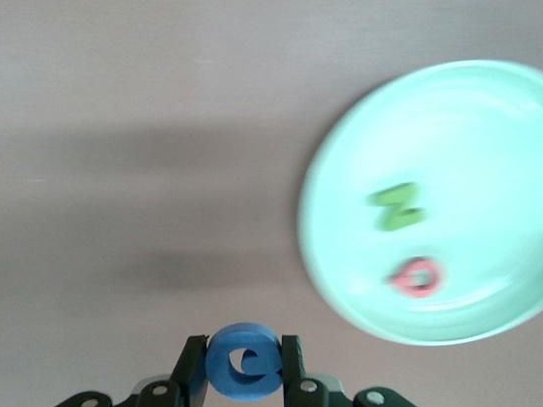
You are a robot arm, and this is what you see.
Of the pink-red letter located at x=415, y=276 and the blue letter located at x=243, y=360, is the latter farther from the camera? Answer: no
how far is the green letter located at x=397, y=206 from the pink-red letter located at x=415, y=276 in real life Answer: ~2.3 inches
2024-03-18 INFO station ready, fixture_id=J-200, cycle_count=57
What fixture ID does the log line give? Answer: J-200
how far is pixel x=199, y=71 from the blue letter located at x=243, y=360 in real life Answer: ~7.3 inches
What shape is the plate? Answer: Round
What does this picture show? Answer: A black gripper holds a blue letter-like piece over a grey surface, next to a mint green plate with a green letter and a pink-red letter-like piece on it.
How far away does the green letter located at x=397, y=206 sit from the point where this was shot? Answer: ~10.7 inches
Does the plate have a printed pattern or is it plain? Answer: It is plain
